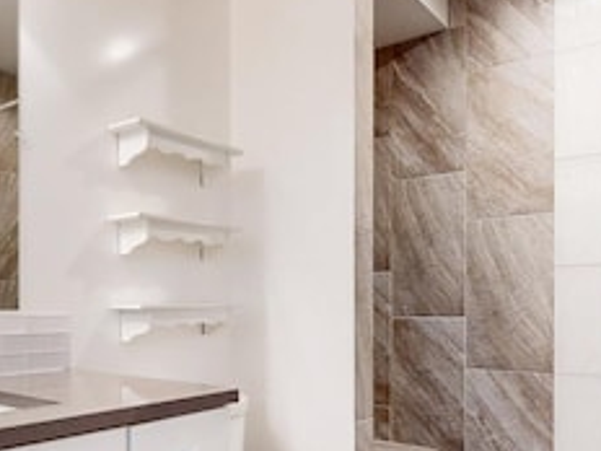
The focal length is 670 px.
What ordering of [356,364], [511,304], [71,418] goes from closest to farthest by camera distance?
1. [71,418]
2. [356,364]
3. [511,304]

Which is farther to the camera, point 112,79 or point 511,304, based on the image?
point 511,304

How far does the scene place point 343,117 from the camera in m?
2.28

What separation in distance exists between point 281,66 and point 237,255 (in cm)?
67

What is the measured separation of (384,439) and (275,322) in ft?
3.29

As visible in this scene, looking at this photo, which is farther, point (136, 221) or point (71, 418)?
point (136, 221)

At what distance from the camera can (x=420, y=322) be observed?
3.00m

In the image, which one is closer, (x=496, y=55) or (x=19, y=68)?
(x=19, y=68)

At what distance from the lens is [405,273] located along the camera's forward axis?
3.06 metres

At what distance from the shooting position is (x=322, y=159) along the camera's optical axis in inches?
90.6

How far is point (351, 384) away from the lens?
7.10 ft

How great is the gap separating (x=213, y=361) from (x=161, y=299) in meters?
0.34

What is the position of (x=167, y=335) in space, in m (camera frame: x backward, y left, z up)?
(-2.09, 0.44, -0.36)

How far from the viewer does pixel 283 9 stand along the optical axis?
2.45 meters

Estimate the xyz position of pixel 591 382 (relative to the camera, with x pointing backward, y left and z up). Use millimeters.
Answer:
(-2666, -1001, -584)

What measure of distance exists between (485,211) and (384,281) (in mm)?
483

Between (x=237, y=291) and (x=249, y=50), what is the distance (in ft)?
2.84

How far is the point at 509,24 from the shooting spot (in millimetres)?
2999

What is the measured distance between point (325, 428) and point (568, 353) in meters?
1.04

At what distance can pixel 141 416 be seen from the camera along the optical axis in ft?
3.83

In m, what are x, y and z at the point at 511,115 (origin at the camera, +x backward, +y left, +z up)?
(-2.94, -0.77, 0.40)

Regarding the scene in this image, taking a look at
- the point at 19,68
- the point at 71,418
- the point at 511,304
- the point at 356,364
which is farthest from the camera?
the point at 511,304

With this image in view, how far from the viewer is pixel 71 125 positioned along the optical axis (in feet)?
5.95
